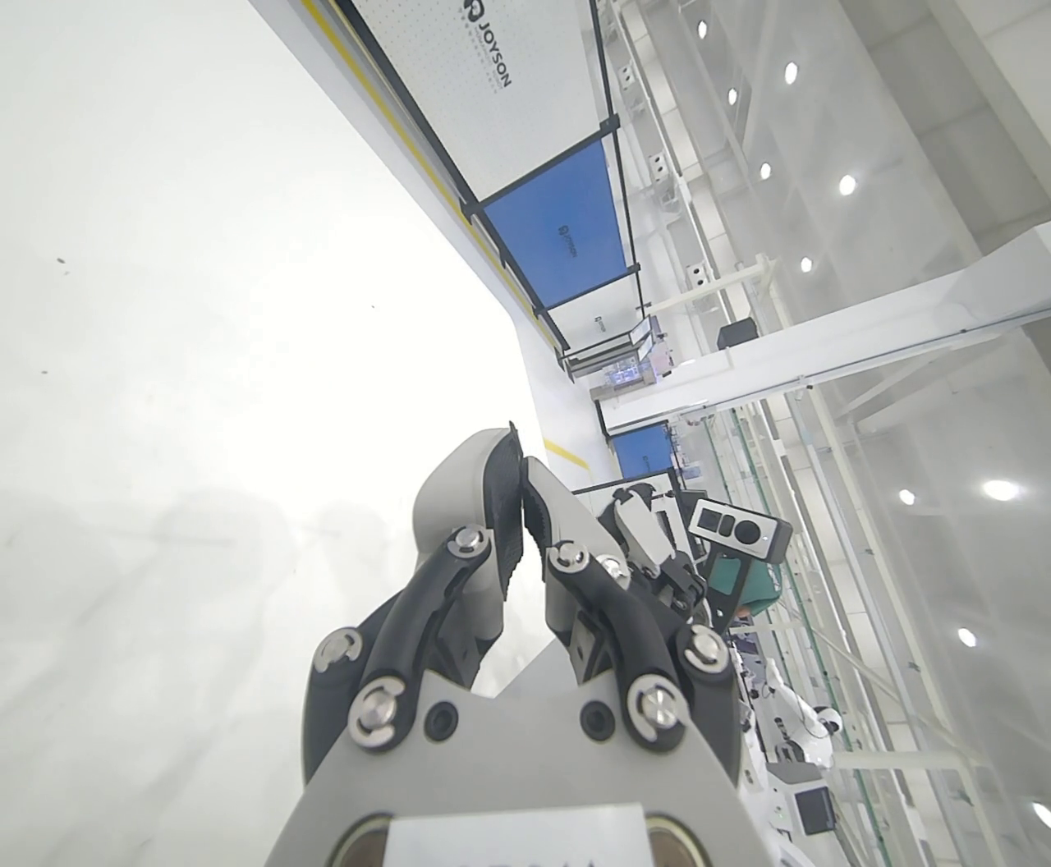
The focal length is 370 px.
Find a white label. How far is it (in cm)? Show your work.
Position in the image: (585, 835)
Opposite edges: (388, 835), (646, 835)
Span in the image = 646 - 388 = 258 px
Actual span ≈ 3.2 cm
Depth = focal length · actual span / span in the image = 370 · 3.2 / 258 = 4.6 cm
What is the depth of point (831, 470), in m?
3.895
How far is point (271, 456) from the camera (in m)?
0.208
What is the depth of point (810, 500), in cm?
424.3
